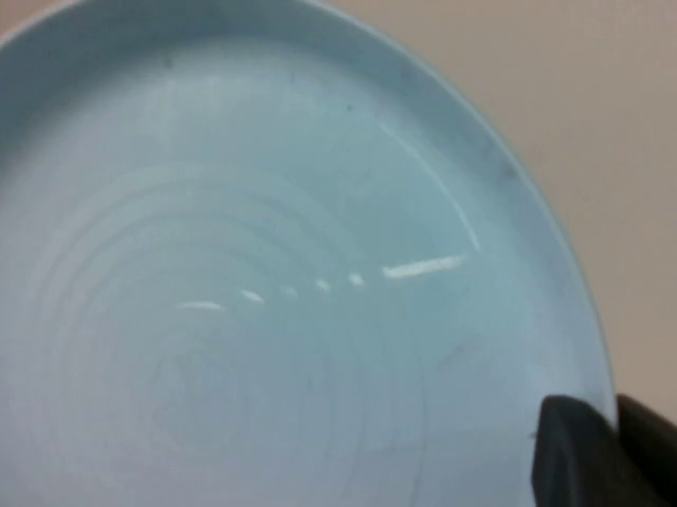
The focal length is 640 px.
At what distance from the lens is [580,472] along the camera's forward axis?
90 millimetres

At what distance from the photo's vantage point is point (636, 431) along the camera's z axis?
0.329 feet

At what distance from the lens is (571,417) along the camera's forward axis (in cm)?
10.4

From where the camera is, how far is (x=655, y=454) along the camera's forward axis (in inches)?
3.74

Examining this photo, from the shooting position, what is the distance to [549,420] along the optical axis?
0.11 meters

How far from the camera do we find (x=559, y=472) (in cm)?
10.1

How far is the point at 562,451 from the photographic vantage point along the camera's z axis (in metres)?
0.10

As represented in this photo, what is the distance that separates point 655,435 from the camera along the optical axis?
0.10 meters
